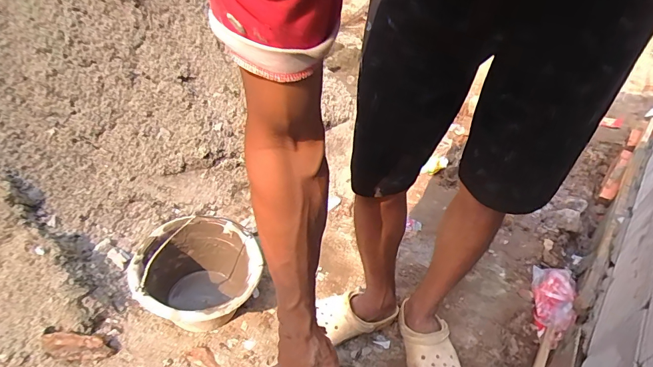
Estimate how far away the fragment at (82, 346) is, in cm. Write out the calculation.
Opposite edges: (41, 344), (115, 351)
Physical size ≈ 14.4 cm
Size in the image = √((115 - 41)² + (351 - 344)²) = 74 px
Focal length ≈ 370 px
Depth = focal length · physical size / size in the image = 370 · 14.4 / 74 = 72.0 cm
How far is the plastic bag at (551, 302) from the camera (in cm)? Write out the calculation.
Opposite edges: (553, 268), (553, 348)
Physical size ≈ 21.8 cm
Size in the image = 348 - 268 = 80 px
Depth = focal length · physical size / size in the image = 370 · 21.8 / 80 = 100.8 cm
